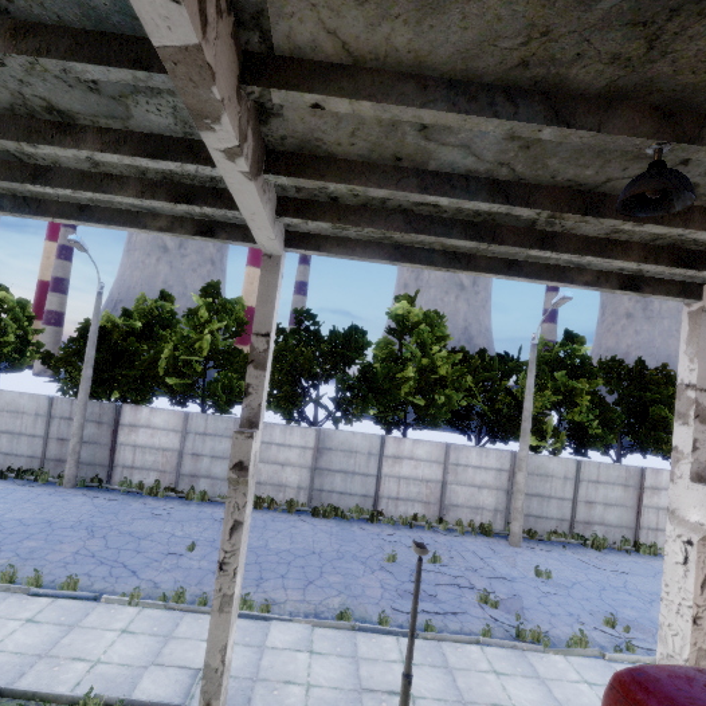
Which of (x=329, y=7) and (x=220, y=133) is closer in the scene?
(x=329, y=7)

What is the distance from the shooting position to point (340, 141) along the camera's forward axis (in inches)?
177

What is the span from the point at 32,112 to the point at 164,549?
1248 cm

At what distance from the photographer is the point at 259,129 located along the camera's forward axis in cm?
433

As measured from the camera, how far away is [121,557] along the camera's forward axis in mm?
12215

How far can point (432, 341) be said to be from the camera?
22.9 metres

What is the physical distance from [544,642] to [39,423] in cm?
2102

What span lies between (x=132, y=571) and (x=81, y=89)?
1179cm

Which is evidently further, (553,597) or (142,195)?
(553,597)

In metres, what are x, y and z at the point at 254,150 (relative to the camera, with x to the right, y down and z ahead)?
(-0.97, -1.97, 4.22)

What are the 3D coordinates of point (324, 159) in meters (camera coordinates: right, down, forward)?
(-0.32, -2.13, 4.77)

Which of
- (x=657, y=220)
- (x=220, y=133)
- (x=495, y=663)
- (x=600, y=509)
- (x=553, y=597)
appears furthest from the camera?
(x=600, y=509)

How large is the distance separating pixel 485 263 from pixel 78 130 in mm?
5619

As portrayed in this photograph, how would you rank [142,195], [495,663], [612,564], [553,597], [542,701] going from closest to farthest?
[142,195] → [542,701] → [495,663] → [553,597] → [612,564]

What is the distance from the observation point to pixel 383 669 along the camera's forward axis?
8760mm

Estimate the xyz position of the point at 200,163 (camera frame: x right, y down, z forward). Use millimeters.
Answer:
(-1668, -2068, 4699)

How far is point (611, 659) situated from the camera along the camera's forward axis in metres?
10.2

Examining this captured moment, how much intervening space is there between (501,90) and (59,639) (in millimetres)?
11604

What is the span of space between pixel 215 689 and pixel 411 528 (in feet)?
44.8

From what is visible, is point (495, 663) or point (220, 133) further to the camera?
point (495, 663)

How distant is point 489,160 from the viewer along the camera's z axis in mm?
4537

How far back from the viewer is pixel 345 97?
3506 millimetres

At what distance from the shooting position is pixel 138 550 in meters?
12.8
